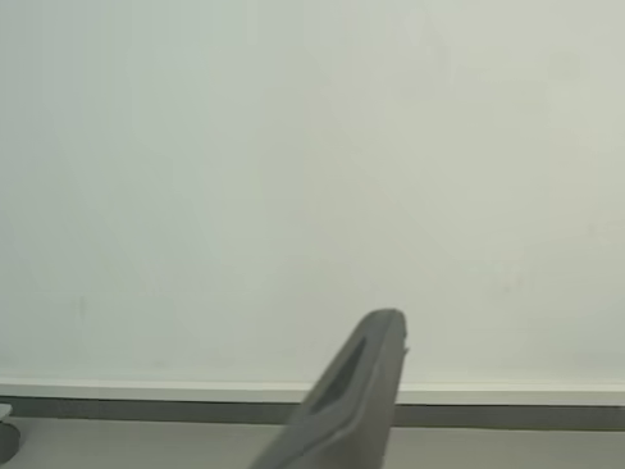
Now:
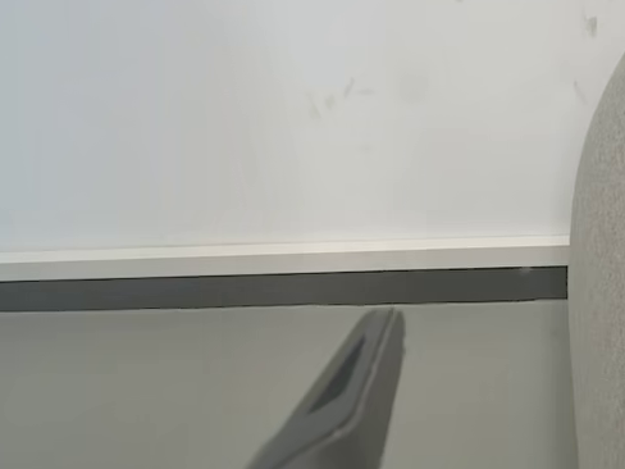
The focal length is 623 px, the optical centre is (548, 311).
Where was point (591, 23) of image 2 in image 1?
out of view
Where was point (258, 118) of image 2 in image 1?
[457, 305]
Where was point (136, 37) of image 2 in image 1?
[394, 258]
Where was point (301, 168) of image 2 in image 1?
[479, 336]
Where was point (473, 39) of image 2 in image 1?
[598, 263]
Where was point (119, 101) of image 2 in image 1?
[373, 293]
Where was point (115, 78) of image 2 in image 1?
[375, 280]
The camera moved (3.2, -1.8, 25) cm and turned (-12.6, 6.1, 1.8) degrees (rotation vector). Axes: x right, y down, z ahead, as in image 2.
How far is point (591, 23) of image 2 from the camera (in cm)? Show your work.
In image 1: out of view, so can't triangulate
Depth ≈ 43.4 cm
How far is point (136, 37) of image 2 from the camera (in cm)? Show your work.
In image 1: (394, 258)
Lens distortion: too large to triangulate
Depth ≈ 44.1 cm
